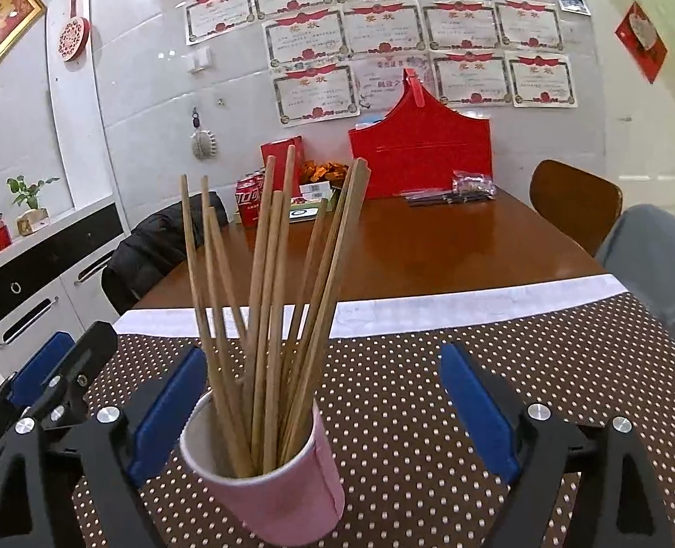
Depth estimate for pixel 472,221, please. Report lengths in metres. About 0.655 metres from the camera.
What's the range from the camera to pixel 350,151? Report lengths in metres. 1.059 metres, roughly.
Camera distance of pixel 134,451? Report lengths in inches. About 2.5 inches from the camera.
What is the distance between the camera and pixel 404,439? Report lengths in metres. That's 0.246 metres.
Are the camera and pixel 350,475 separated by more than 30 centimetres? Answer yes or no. no
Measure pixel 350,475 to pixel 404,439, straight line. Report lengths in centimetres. About 5.4 centimetres apart.
